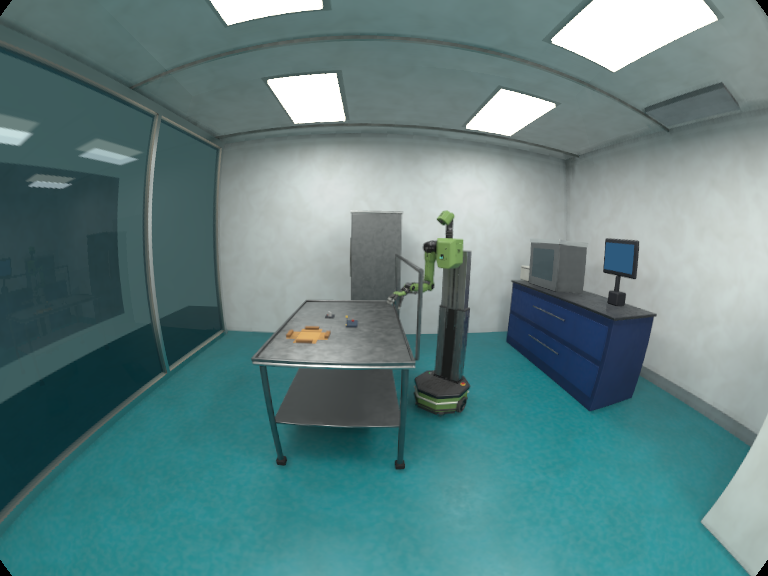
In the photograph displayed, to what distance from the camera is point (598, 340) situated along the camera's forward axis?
2126mm

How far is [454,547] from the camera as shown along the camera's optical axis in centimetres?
104.3

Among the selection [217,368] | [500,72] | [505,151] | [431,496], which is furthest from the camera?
[505,151]

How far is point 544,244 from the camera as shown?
330.1 cm

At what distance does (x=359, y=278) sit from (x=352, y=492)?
97.80 inches

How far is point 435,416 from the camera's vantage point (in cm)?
236.1

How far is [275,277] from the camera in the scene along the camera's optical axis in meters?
4.30

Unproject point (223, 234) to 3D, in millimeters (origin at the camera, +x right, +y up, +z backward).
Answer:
(-2658, 886, -4124)

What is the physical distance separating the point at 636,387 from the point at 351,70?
4728 mm

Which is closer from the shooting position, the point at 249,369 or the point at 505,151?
the point at 249,369

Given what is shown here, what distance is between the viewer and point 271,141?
12.792 feet

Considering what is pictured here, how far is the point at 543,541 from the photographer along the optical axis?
0.95m

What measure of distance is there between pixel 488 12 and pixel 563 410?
11.272 feet

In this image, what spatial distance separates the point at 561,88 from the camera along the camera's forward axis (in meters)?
1.96

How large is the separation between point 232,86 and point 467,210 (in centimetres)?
371.2

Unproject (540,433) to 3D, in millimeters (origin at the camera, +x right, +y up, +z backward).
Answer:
(1346, -1251, -1959)

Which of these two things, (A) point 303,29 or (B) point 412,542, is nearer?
(B) point 412,542

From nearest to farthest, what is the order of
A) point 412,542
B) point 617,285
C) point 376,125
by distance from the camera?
point 412,542
point 617,285
point 376,125

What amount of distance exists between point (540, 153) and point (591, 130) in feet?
4.77

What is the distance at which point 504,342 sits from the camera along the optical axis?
4.15 m

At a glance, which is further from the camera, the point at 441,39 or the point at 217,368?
the point at 217,368

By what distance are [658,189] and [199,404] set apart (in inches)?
229.24

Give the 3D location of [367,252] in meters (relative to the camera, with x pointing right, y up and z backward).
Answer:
(-0.203, 0.436, -3.460)
